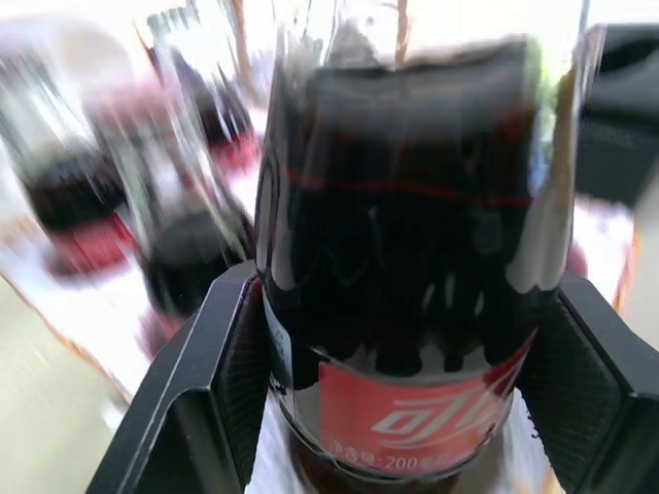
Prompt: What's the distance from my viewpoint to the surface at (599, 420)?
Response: Roughly 2.4in from the viewpoint.

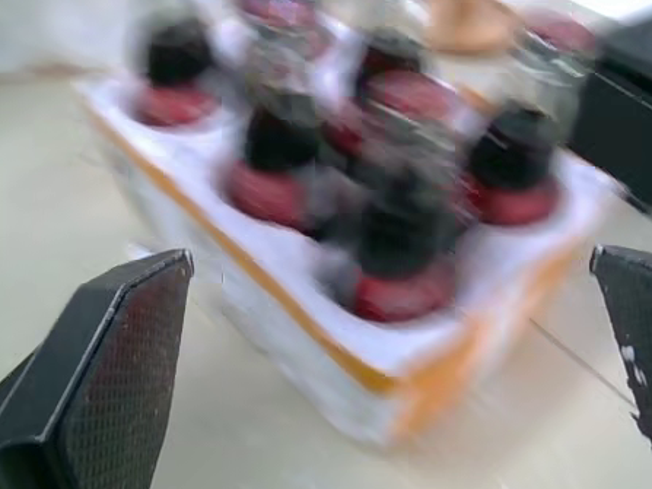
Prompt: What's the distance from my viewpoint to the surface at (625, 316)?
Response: Roughly 3.7in from the viewpoint.

